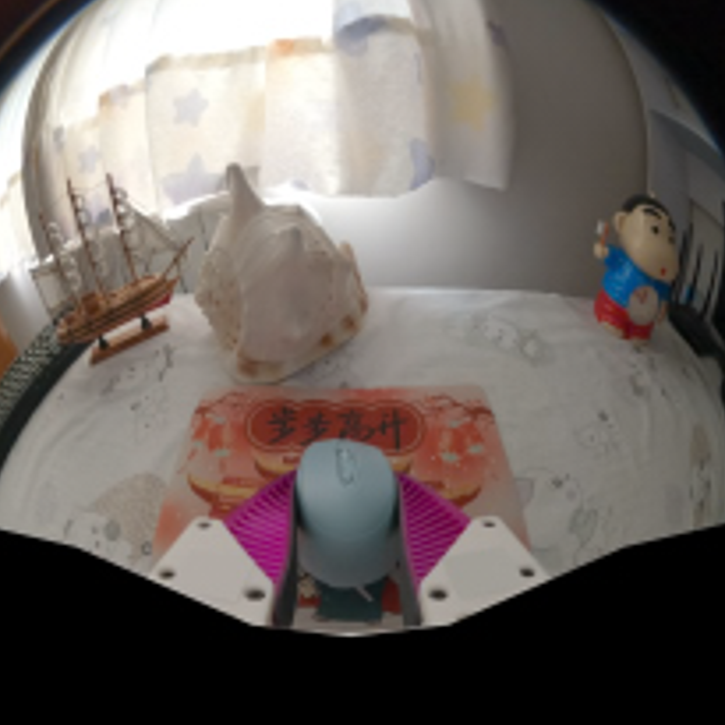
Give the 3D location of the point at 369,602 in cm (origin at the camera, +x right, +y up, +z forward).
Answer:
(0.6, -14.3, 14.1)

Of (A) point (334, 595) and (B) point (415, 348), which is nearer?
(A) point (334, 595)

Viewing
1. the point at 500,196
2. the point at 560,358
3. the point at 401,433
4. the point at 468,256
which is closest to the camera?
the point at 401,433

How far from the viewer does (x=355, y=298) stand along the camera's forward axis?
0.349 m

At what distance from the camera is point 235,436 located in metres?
0.231

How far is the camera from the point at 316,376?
0.285m

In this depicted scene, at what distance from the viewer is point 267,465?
0.214 metres

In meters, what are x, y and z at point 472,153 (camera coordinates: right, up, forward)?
(0.197, 0.363, 0.426)

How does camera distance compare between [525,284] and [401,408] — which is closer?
[401,408]

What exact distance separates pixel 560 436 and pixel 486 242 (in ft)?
1.610

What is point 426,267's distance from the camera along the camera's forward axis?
64.0 cm

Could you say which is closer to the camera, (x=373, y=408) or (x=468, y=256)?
(x=373, y=408)

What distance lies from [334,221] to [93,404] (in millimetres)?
536

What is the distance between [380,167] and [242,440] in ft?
1.282

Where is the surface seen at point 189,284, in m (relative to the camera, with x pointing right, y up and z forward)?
(-0.334, 0.150, 0.519)

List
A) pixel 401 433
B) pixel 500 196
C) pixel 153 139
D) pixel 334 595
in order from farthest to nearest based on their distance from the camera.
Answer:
pixel 500 196 > pixel 153 139 > pixel 401 433 > pixel 334 595

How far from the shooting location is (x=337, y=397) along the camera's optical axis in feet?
0.873

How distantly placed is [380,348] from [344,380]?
0.189 feet

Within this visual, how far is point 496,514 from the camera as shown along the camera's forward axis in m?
0.183

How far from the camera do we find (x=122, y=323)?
0.291 m

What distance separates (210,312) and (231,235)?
0.083 m

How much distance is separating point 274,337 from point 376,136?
0.324 meters

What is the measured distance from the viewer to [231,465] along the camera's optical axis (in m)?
0.211
